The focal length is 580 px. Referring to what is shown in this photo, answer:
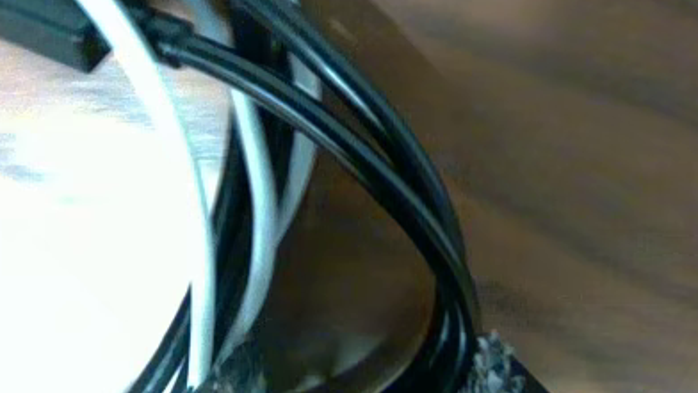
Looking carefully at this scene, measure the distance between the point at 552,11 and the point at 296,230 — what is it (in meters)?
0.049

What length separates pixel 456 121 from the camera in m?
0.085

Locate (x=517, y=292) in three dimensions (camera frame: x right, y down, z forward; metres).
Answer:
(0.027, 0.015, 0.092)

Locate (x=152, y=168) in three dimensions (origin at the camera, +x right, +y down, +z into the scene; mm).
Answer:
(-30, -4, 88)

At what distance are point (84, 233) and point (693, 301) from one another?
97 millimetres

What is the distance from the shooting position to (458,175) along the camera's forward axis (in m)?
0.087

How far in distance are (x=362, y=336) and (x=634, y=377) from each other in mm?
46

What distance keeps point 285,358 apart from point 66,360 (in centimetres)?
3.6

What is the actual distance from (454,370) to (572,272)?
0.079 feet

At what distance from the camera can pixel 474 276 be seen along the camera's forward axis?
9.1 centimetres

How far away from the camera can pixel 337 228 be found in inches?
3.48

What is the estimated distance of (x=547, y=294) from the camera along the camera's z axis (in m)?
0.092

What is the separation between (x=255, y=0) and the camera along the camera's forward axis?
0.244 ft

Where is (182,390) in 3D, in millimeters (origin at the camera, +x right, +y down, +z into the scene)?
(-26, 30, 90)

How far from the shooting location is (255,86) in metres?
0.076

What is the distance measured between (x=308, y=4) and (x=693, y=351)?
82 mm

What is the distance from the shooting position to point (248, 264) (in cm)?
8.7

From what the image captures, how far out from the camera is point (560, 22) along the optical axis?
82 mm
